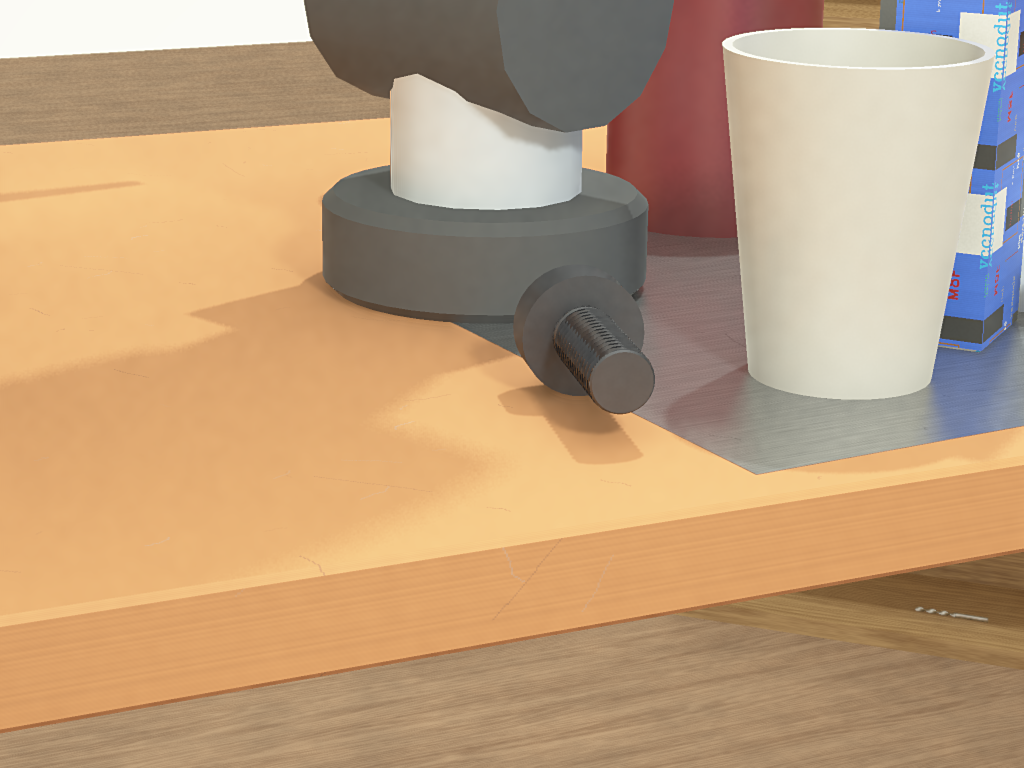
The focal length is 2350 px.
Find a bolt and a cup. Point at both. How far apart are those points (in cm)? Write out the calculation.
Bolt: at (585, 338), depth ≈ 68.6 cm
Cup: at (850, 200), depth ≈ 69.5 cm
Offset in the image plane ≈ 8.9 cm
Depth offset = 69.5 − 68.6 = 0.9 cm
Straight-line distance = √(offset in the image plane² + depth offset²) = √(8.9² + 0.9²) = 8.9 cm
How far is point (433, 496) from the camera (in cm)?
63.1
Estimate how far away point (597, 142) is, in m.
1.112
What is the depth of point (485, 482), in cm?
64.2
